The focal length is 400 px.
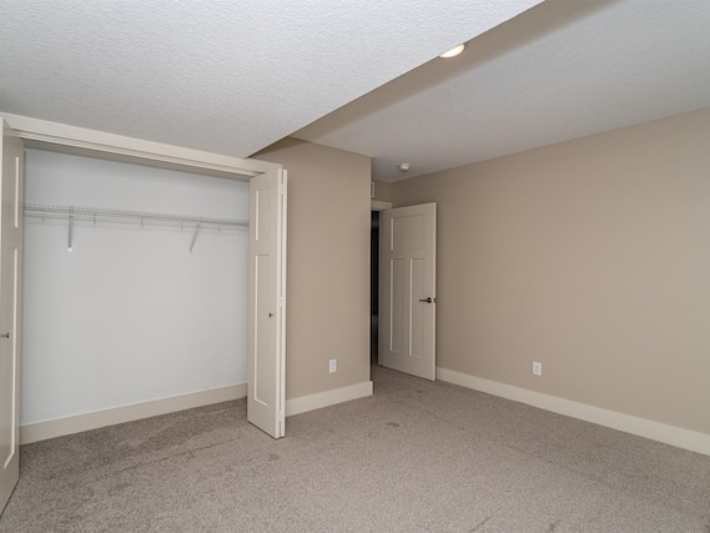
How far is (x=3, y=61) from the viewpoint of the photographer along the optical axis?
1.81m

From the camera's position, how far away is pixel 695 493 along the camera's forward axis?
7.82 ft

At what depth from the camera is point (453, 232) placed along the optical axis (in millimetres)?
4606

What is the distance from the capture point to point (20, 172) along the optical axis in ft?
7.91

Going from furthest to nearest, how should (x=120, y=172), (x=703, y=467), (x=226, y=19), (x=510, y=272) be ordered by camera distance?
(x=510, y=272) > (x=120, y=172) > (x=703, y=467) > (x=226, y=19)

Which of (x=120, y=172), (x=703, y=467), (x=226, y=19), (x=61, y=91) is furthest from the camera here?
(x=120, y=172)

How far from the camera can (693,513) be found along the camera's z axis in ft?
7.19

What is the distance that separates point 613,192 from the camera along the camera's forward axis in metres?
3.35

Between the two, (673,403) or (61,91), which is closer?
(61,91)

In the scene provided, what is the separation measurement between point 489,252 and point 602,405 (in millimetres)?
1683

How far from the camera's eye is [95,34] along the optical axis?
1602 mm

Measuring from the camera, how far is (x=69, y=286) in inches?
121

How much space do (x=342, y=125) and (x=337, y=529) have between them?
271 centimetres

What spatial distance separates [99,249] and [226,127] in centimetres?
152

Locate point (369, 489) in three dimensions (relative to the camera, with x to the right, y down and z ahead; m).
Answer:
(0.09, 1.30, 2.36)

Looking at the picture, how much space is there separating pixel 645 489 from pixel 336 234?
2.92 meters

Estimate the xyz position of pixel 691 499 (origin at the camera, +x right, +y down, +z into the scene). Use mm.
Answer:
(1909, 1323, 2319)

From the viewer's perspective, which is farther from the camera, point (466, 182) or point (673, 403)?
point (466, 182)

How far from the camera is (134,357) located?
3.36 metres

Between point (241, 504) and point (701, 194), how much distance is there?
3.65 meters

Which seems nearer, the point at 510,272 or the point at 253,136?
the point at 253,136

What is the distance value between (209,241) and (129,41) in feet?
7.39

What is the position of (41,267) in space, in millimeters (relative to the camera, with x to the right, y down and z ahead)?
(-2315, 9, 2953)
